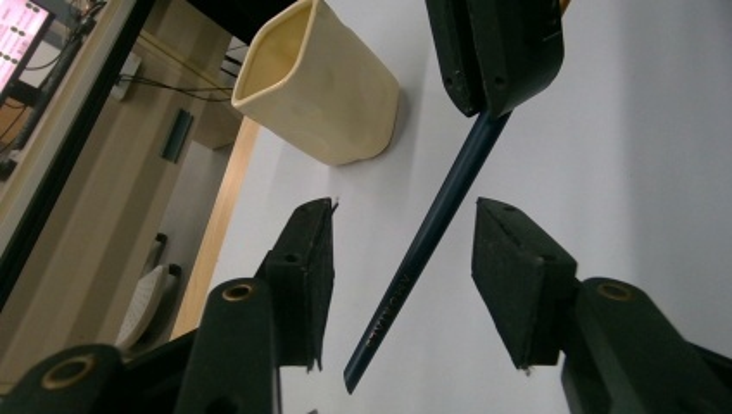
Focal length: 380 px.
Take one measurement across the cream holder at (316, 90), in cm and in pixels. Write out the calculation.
True size ≈ 13.7 cm
Edge pixels: (258, 33), (378, 153)
Apparent size = sqrt((378 - 258)^2 + (153 - 33)^2) = 170 px
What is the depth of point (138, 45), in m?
1.285
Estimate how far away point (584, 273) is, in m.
0.192
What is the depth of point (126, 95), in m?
1.279
